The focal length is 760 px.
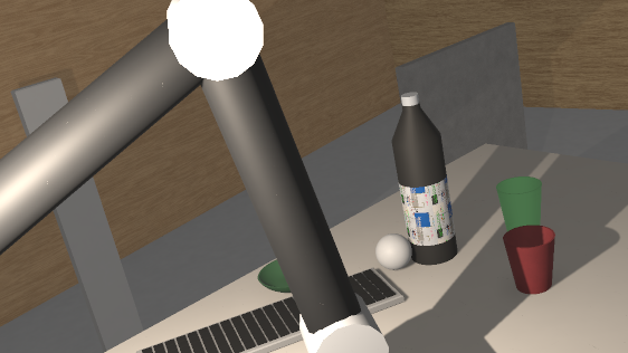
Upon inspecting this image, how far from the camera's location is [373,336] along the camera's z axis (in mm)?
931

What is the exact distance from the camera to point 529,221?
135.8 centimetres

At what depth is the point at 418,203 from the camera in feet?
4.398

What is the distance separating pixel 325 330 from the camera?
93.1 centimetres

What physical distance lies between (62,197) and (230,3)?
26.7 cm

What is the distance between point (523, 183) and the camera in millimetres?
1404

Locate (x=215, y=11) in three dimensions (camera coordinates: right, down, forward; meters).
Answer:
(-0.098, -0.165, 0.779)

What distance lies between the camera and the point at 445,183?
1.345m

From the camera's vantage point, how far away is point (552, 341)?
1.087m

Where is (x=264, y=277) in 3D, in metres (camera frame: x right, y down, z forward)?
(-0.092, 0.188, 1.428)

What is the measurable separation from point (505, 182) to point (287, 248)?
64.4cm

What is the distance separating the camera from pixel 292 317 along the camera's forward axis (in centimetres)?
127.4
